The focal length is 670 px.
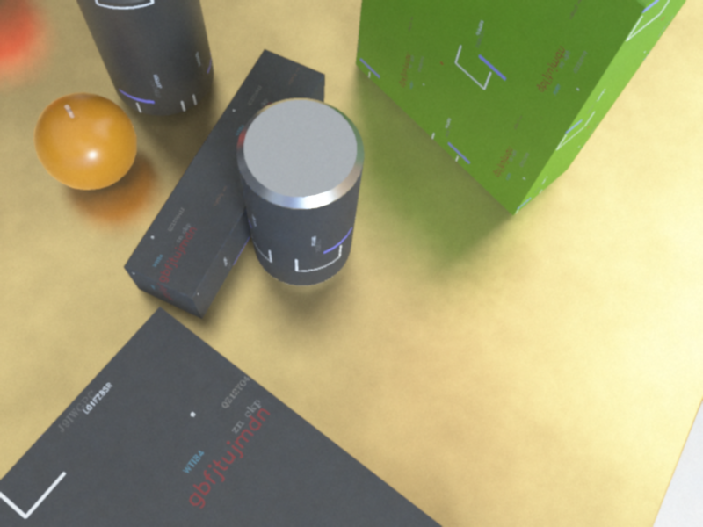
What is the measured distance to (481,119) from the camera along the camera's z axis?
1.415 ft

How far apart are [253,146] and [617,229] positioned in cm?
27.4

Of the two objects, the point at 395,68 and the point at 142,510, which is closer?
the point at 142,510

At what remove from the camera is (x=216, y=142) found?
437mm

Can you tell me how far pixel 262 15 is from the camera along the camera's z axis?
20.85 inches

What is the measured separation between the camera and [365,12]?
460mm

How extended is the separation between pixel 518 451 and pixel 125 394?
23.7cm

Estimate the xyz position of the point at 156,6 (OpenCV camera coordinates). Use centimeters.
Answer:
(-11.3, -14.9, 39.1)

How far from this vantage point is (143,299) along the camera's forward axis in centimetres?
43.7

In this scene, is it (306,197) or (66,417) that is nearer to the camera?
(306,197)

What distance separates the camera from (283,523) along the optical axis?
14.43 inches

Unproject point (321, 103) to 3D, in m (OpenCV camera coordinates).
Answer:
(-0.016, -0.085, 0.358)

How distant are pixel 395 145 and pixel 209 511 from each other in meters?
0.277

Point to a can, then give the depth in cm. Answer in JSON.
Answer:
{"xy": [300, 188], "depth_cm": 33.7}

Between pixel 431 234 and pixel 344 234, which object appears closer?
pixel 344 234

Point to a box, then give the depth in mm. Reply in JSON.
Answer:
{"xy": [213, 197], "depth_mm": 422}

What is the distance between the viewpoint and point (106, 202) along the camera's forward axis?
0.462m

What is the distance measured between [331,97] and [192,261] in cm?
17.8

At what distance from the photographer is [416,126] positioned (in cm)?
49.9
